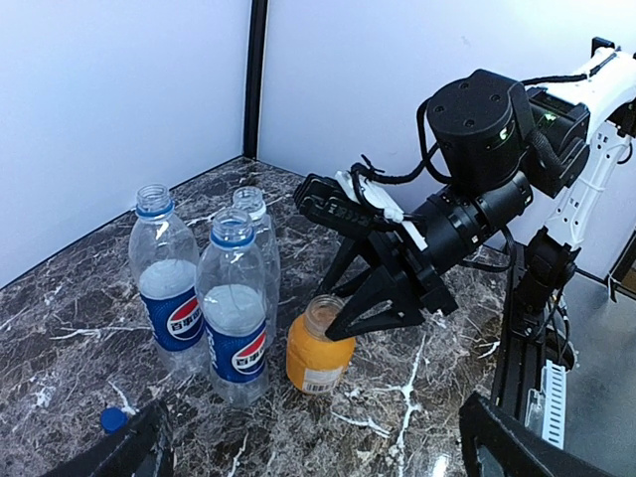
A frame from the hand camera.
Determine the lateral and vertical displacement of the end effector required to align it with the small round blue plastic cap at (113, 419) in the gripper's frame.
Left: 0.214m and down: 0.208m.

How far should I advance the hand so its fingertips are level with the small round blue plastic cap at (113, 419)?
0.123m.

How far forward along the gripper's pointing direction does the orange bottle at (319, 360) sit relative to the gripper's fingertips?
0.160m.

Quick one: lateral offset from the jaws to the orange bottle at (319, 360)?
Right: 0.005m.

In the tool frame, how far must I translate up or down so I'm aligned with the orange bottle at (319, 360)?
Down: 0.129m.

